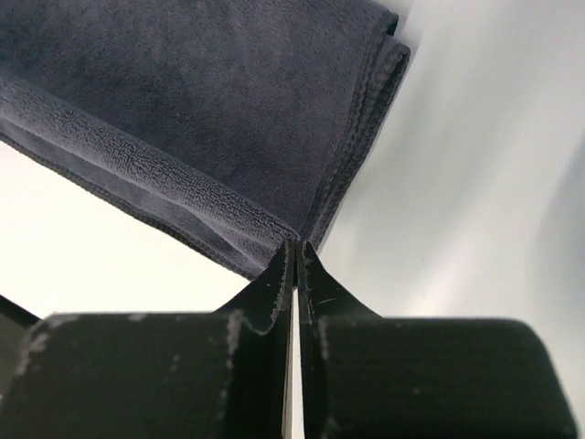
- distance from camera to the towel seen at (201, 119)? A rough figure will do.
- 22 centimeters
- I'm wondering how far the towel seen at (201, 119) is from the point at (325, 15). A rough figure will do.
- 9 centimeters
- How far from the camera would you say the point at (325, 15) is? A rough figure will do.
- 18 centimeters
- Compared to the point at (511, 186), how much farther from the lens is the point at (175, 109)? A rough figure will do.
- 4 centimeters
